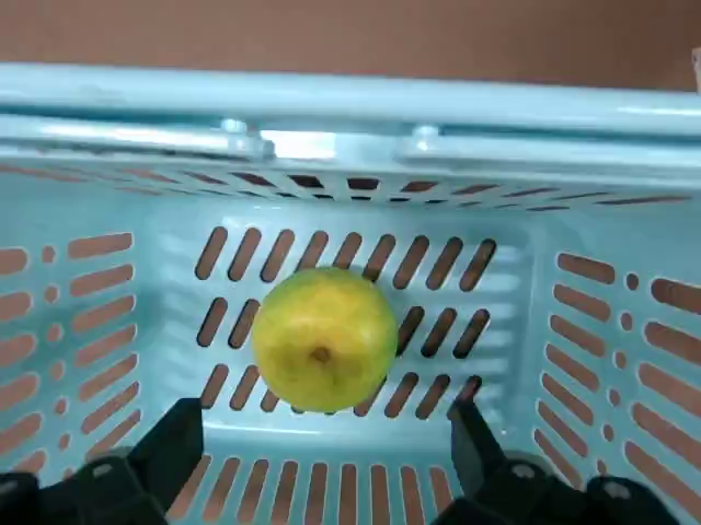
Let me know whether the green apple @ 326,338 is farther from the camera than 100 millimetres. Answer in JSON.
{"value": true}

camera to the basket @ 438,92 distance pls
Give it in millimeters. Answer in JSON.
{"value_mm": 91}

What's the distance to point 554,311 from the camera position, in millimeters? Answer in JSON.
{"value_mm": 255}

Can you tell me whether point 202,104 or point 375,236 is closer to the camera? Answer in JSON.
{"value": "point 202,104"}

